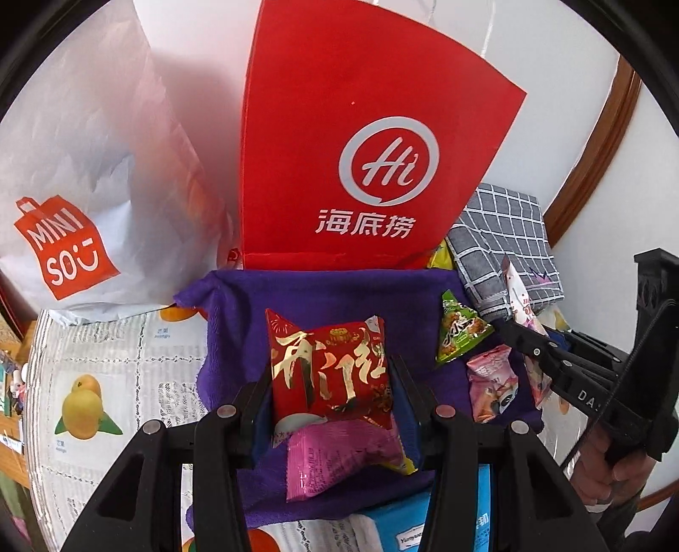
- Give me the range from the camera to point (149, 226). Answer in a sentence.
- The depth is 14.4 centimeters.
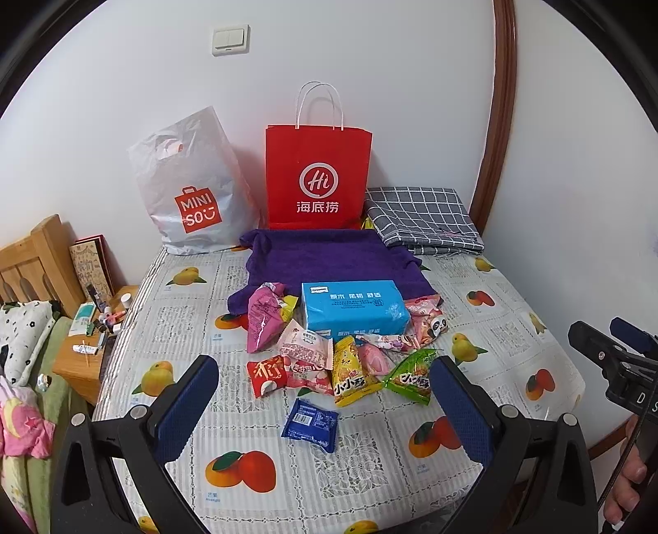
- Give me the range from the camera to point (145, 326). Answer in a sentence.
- The depth is 36.4 centimeters.
